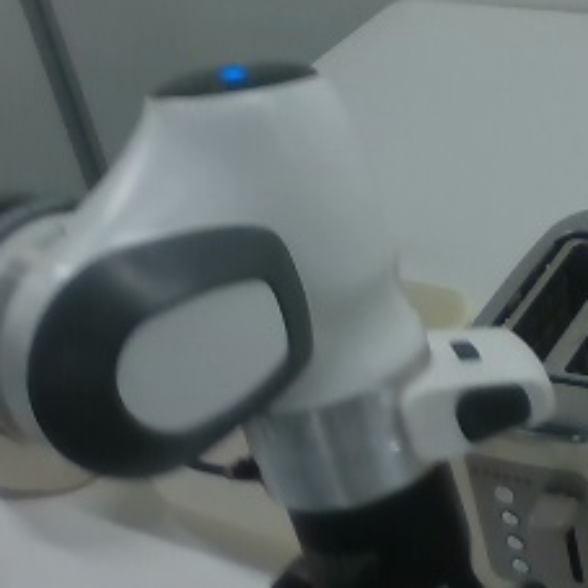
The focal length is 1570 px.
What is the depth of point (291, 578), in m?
0.744
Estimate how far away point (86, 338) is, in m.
0.557
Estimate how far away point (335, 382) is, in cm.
62.9
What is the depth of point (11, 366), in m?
0.573
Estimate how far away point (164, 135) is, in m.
0.596
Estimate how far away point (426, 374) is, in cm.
65.0
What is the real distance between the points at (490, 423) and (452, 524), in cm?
5.3
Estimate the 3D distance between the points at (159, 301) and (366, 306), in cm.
10.1
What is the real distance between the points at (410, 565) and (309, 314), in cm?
12.7
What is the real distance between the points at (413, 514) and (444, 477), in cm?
2.4
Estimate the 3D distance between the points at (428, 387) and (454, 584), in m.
0.096
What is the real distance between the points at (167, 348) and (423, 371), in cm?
13.1
